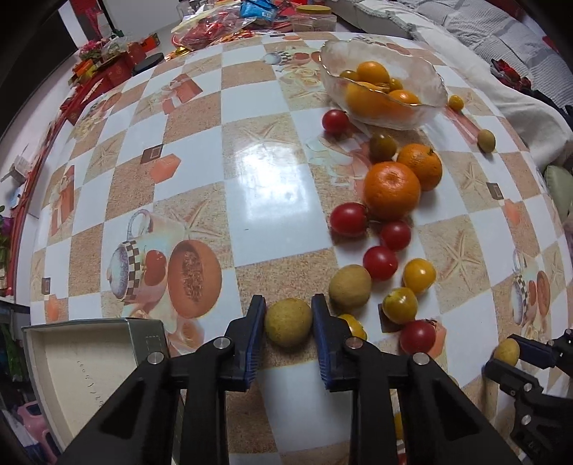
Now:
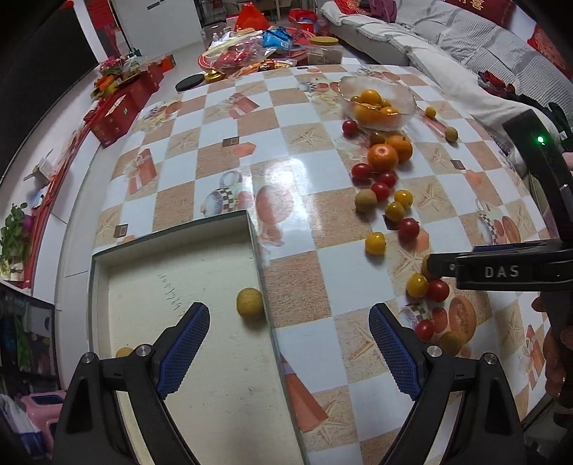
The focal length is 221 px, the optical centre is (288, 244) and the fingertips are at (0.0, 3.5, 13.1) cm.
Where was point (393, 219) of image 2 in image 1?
[396, 319]
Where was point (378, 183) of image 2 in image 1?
[379, 248]
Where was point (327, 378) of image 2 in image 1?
out of view
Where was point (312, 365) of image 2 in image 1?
out of view
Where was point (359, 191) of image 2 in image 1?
[342, 266]
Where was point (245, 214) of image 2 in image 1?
[127, 323]
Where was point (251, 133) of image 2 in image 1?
[180, 137]
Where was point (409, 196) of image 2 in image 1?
[430, 273]
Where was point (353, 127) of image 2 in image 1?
[342, 121]
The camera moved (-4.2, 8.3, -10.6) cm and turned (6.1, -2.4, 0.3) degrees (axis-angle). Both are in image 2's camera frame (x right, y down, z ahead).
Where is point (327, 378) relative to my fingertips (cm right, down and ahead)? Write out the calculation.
Match in image 1: out of view, so can't triangulate
Estimated depth ≈ 16.6 cm
Right of the camera ≈ 3.4 cm
Down from the camera ≈ 11.7 cm
Offset = (right, down, depth) − fingertips = (3.4, 11.7, 16.6) − (0.0, 3.5, 13.1) = (3.4, 8.2, 3.5) cm
Between the fingers? no
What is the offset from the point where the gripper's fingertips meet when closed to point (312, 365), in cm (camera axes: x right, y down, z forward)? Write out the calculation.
Match in image 1: out of view, so can't triangulate
Estimated depth ≈ 17.2 cm
Right of the camera ≈ 2.1 cm
Down from the camera ≈ 10.6 cm
Offset = (right, down, depth) − fingertips = (2.1, 10.6, 17.2) − (0.0, 3.5, 13.1) = (2.1, 7.1, 4.1) cm
Between the fingers? no
